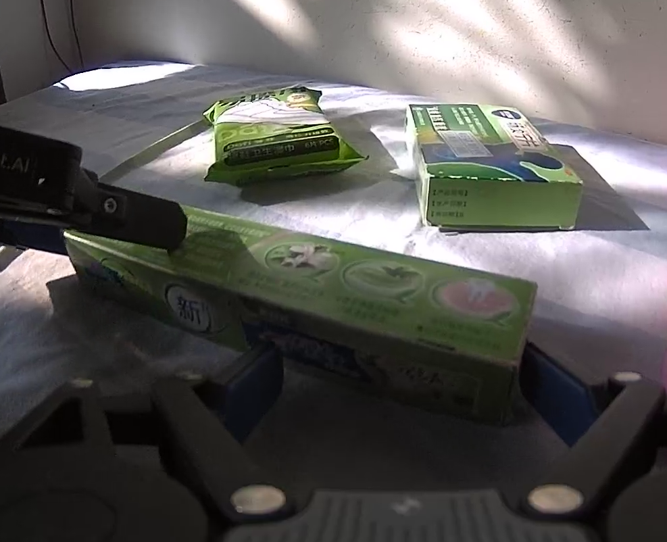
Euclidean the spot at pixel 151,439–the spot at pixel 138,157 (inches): 11.4
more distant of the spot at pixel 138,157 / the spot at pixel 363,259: spot at pixel 138,157
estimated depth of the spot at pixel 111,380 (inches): 6.8
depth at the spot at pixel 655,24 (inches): 11.5
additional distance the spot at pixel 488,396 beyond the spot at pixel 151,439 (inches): 1.6
